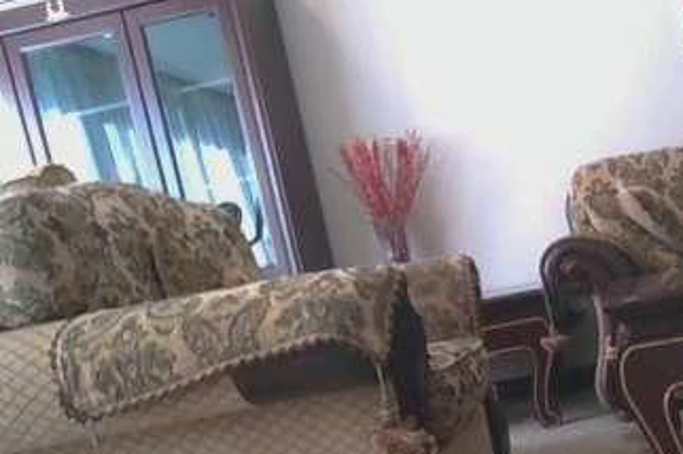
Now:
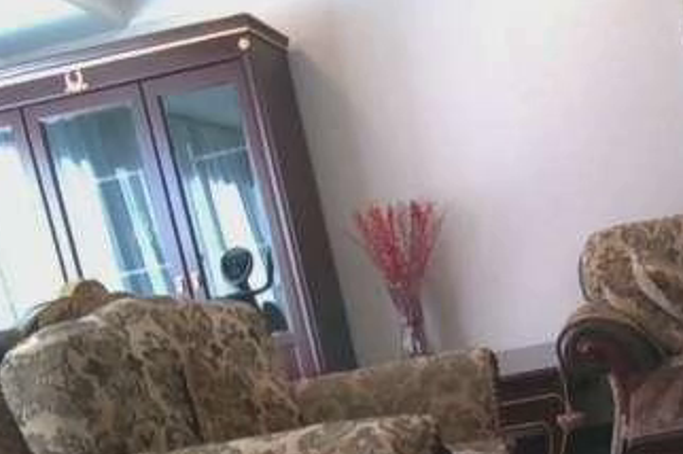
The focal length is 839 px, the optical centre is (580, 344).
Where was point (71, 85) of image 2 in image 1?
[52, 14]
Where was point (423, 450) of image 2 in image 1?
[387, 294]
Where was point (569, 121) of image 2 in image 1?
[556, 57]
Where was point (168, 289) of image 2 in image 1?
hidden
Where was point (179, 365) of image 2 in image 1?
[147, 244]
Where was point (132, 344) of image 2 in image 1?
[97, 214]
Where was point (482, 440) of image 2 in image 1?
[460, 338]
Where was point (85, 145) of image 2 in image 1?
[67, 77]
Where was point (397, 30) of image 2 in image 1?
out of view
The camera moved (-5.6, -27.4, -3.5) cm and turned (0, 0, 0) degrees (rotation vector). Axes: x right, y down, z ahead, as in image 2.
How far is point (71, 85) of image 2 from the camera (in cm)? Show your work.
In image 1: (52, 14)
Lens distortion: too large to triangulate
Estimated depth ≈ 336.2 cm
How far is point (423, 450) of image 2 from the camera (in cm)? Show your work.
In image 1: (387, 294)
Lens distortion: small
Without the rotation = (387, 294) rotated by (0, 0, 0) degrees = (387, 294)
Shift in y = 294 − 450 = -156 px
Pixels from centre = 294 − 344 = -50 px
Depth = (focal length × move down − pixels from centre × move ahead) ÷ shift = (839 × (-27.4) − (-50) × (-3.5)) ÷ (-156) = (-22988.6 − 175) ÷ (-156) = -23163.6 ÷ (-156) = 148.5 cm
